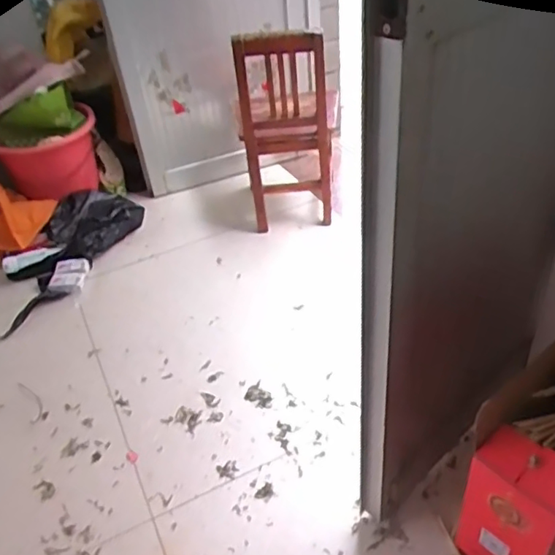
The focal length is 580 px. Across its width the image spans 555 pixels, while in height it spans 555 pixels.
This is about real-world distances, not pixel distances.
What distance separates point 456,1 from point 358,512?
85.2 cm

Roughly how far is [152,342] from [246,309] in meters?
0.256

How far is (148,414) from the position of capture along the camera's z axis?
4.185ft

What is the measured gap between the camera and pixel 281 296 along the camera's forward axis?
61.32 inches

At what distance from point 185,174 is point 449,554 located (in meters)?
1.522

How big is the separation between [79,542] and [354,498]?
50.2 cm

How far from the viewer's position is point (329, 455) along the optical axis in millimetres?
1157

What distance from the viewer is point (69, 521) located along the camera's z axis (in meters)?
1.078

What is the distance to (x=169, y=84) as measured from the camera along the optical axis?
191.1 centimetres

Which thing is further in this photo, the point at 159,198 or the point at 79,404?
the point at 159,198

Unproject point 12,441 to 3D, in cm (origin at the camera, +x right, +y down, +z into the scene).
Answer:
(-55.2, 34.2, 121.6)

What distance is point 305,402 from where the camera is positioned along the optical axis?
126.7 centimetres

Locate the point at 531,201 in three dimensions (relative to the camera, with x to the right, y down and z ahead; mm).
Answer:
(418, -125, 957)

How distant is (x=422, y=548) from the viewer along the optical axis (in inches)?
39.15

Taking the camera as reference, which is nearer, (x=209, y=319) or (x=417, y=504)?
(x=417, y=504)

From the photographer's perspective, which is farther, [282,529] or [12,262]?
[12,262]

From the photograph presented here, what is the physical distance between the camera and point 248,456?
116.9cm

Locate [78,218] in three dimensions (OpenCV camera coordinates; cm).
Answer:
(-59.9, -17.7, 175.6)

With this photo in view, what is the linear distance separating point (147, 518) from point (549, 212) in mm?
895

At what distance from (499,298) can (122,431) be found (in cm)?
80.5

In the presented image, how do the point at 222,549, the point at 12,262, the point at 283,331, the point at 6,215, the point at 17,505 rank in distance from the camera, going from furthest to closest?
1. the point at 6,215
2. the point at 12,262
3. the point at 283,331
4. the point at 17,505
5. the point at 222,549

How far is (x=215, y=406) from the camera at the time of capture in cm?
128.3

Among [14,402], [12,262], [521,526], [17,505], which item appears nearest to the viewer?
[521,526]
